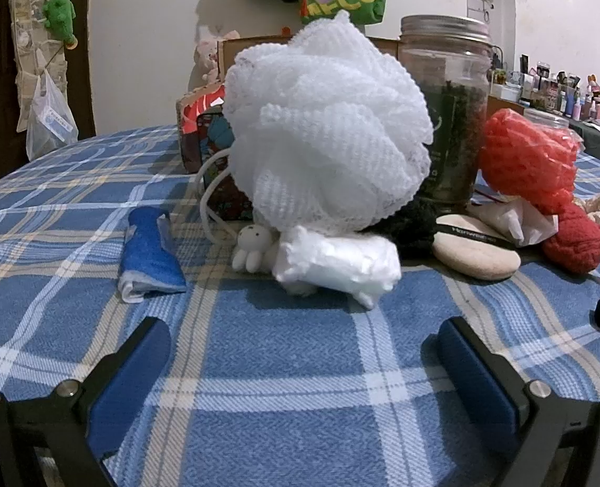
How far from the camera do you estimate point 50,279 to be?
132 mm

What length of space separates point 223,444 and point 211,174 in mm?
145

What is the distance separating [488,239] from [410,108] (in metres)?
0.084

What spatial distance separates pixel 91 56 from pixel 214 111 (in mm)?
1541

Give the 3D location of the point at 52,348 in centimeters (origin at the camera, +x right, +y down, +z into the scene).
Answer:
(-9.8, 4.3, 9.5)

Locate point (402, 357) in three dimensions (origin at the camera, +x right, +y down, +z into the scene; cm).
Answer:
(3.5, 3.9, 10.2)

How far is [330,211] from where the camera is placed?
113 millimetres

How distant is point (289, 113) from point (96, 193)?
0.721ft

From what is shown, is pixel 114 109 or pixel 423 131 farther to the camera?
pixel 114 109

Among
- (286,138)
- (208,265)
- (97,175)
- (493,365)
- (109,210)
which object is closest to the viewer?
(493,365)

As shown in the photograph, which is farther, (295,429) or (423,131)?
(423,131)

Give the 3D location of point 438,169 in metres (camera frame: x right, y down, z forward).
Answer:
(0.079, -0.042, 0.169)

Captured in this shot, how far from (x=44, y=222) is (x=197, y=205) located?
0.419 feet

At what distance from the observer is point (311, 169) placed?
0.342 ft

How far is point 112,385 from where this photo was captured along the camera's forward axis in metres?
0.067

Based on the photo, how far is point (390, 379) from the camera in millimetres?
94

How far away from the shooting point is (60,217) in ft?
0.641

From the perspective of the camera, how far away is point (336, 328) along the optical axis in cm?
11.5

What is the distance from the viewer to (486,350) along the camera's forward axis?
79mm

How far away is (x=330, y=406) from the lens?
86mm

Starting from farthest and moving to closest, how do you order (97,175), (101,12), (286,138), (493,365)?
(101,12), (97,175), (286,138), (493,365)

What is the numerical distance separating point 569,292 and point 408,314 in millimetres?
94
